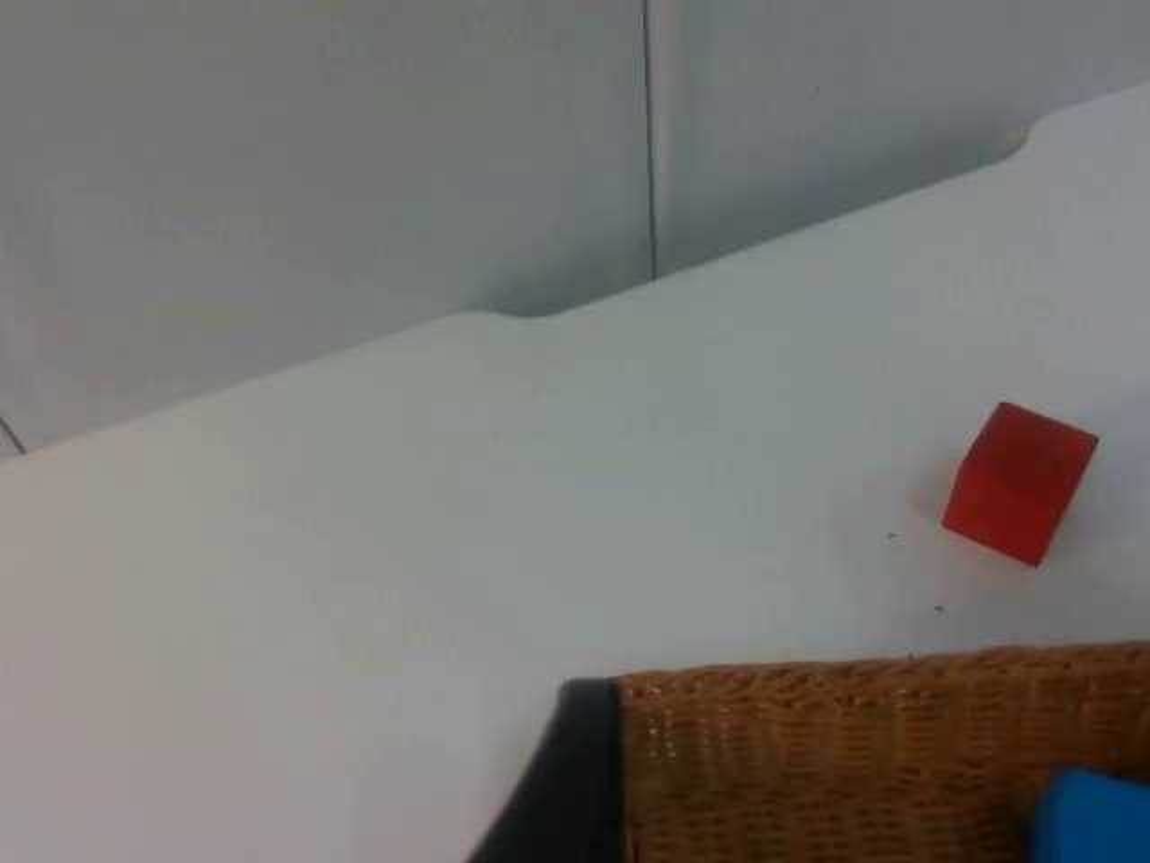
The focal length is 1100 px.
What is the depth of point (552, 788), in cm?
9.0
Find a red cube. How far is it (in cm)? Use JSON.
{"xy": [1025, 466], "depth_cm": 51.5}
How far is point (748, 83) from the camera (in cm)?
64.9
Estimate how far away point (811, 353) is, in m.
0.641
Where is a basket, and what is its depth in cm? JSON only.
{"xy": [881, 759], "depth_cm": 45.4}
